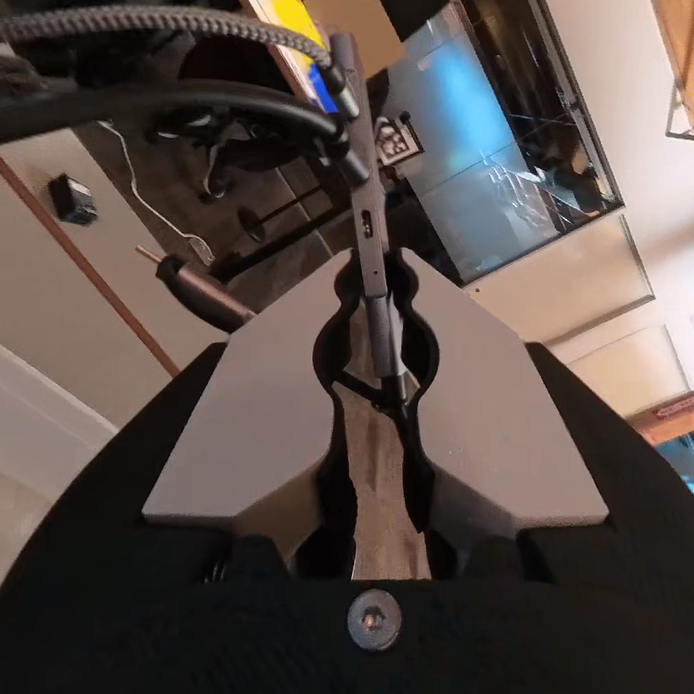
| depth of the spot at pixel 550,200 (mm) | 3843 |
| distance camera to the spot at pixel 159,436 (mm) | 80 |
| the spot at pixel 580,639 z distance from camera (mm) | 50 |
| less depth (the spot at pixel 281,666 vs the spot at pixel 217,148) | spot at pixel 281,666 |
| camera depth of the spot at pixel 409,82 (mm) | 3498 |
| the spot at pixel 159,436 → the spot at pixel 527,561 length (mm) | 58 |
